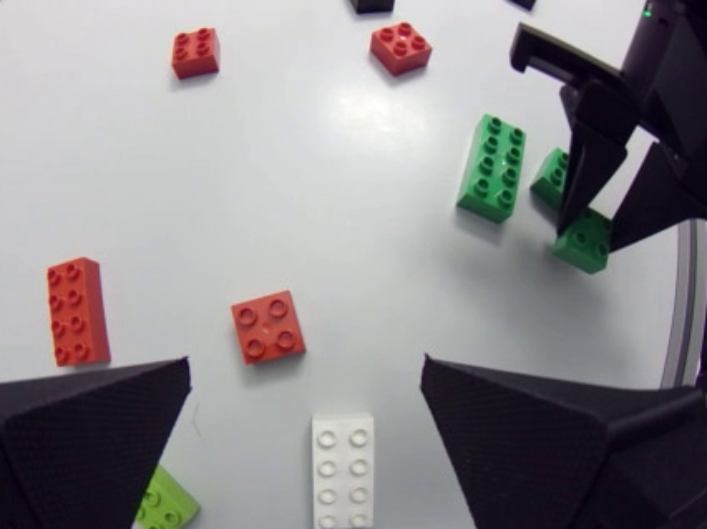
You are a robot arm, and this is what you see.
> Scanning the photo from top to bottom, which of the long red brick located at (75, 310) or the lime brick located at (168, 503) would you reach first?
The long red brick.
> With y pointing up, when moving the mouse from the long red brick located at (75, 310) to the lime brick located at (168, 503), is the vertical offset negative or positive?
Negative.
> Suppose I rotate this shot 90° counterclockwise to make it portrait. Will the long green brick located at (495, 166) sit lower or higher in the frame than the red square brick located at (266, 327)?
Higher.
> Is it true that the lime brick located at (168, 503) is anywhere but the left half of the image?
No.
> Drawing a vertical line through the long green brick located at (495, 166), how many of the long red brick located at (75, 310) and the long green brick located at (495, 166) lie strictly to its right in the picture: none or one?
None.
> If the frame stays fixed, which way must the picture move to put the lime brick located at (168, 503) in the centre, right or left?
Right.
